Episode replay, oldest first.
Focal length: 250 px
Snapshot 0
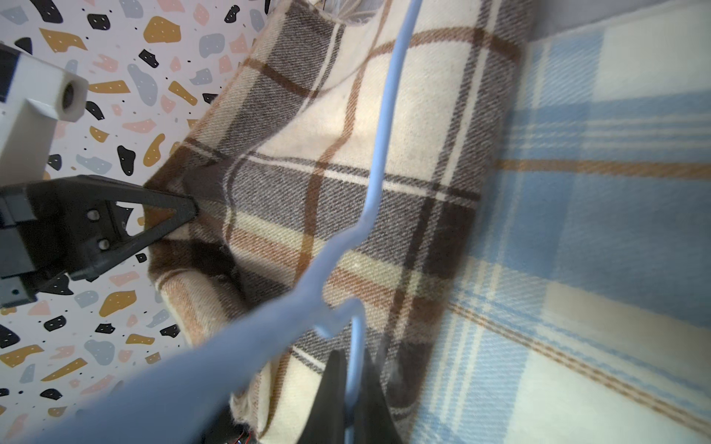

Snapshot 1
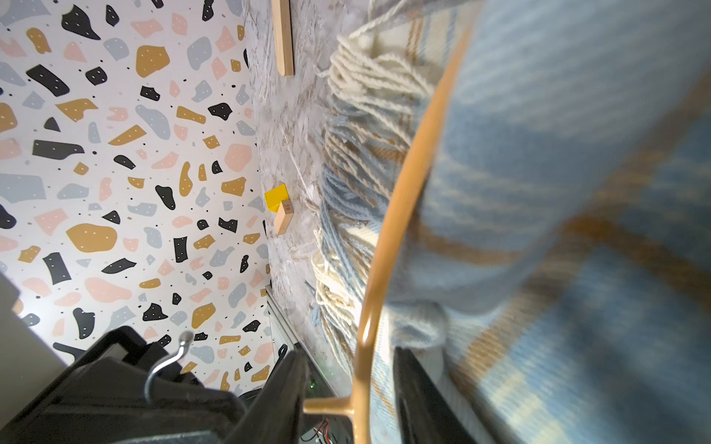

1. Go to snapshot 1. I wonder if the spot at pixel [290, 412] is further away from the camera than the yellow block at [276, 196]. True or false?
false
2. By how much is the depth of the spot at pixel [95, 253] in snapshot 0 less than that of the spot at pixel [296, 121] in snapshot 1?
0.159 m
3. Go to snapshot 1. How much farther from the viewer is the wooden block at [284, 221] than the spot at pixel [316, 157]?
0.109 m
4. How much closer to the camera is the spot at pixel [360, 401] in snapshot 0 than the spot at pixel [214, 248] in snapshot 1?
0.509 m
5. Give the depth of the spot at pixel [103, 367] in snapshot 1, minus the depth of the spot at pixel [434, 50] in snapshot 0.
-0.027 m
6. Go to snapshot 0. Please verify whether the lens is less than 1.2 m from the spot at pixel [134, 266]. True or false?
true
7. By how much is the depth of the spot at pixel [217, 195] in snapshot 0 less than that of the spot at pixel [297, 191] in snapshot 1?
0.171 m
